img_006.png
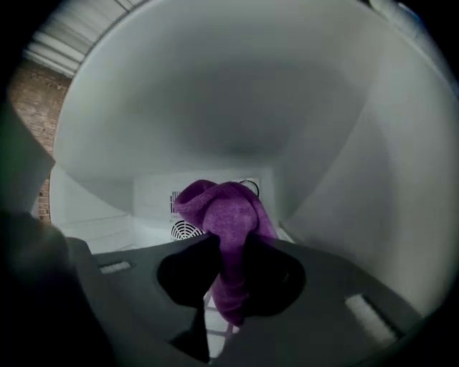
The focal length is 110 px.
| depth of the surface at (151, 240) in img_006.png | 8.0 in |
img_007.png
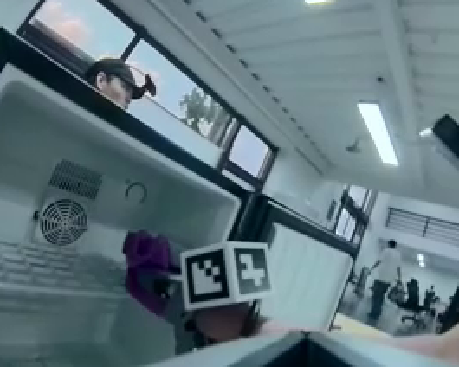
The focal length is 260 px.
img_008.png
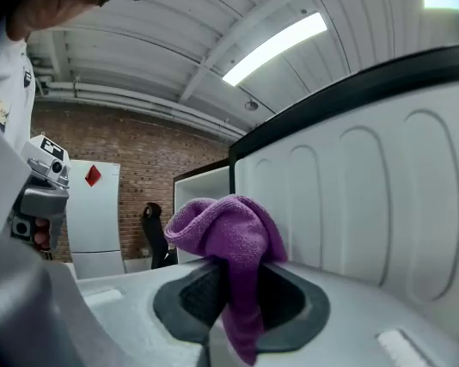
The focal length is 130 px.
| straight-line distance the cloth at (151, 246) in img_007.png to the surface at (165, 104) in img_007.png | 108.0 in |
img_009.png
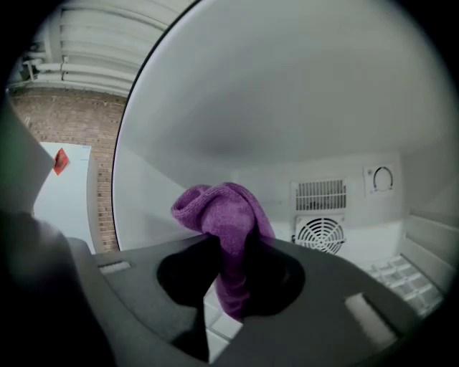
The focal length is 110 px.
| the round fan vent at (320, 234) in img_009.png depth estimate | 5.4 in |
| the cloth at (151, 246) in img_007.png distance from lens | 14.4 in |
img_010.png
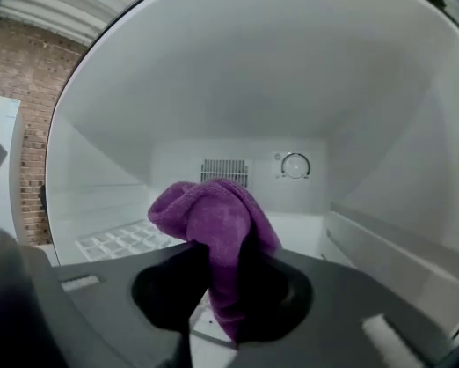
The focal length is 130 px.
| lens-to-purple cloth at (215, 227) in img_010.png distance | 3.5 in |
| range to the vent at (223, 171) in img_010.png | 8.7 in |
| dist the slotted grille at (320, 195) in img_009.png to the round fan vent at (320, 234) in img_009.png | 2.5 in |
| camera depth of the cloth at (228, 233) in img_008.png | 3.4 in |
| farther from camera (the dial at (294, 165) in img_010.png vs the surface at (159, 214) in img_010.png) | the dial at (294, 165) in img_010.png |
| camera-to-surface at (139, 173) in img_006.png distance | 7.9 in |
